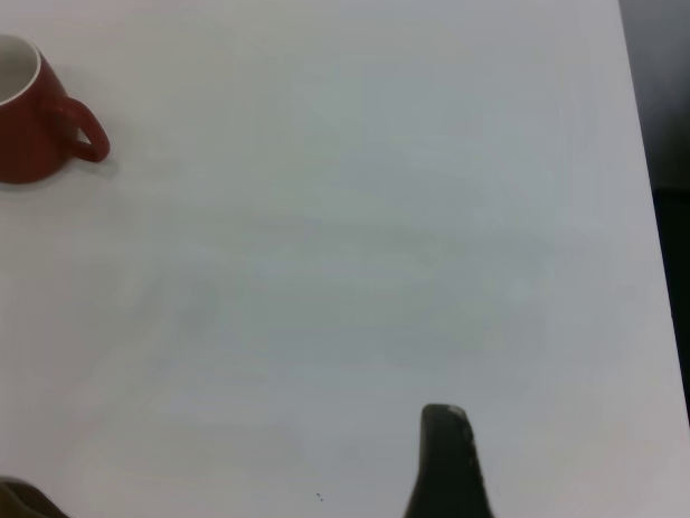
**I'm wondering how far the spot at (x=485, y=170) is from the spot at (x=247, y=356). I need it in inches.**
About 9.9 inches apart.

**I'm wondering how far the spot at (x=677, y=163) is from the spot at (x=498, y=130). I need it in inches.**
About 25.8 inches apart.

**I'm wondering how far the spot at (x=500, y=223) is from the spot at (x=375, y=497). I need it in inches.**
About 9.2 inches apart.

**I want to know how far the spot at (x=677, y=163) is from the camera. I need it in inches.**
43.7 inches, roughly.

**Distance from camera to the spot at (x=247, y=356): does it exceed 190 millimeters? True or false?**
True

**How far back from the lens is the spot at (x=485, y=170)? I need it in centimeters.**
It's 57.0 centimeters away.

